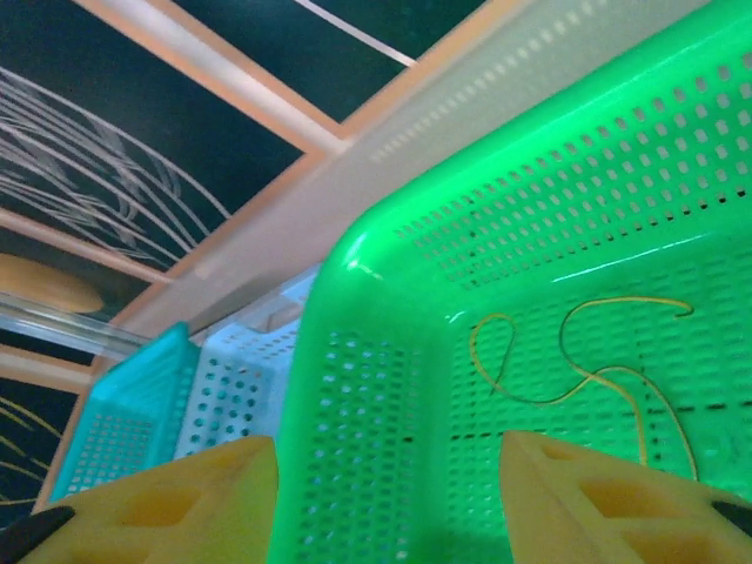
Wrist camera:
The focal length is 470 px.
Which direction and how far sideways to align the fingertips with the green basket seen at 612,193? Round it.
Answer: 11 centimetres right
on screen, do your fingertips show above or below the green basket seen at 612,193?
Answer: below
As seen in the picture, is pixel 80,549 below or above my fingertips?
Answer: below
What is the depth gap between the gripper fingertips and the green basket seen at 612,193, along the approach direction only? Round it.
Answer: 15 centimetres
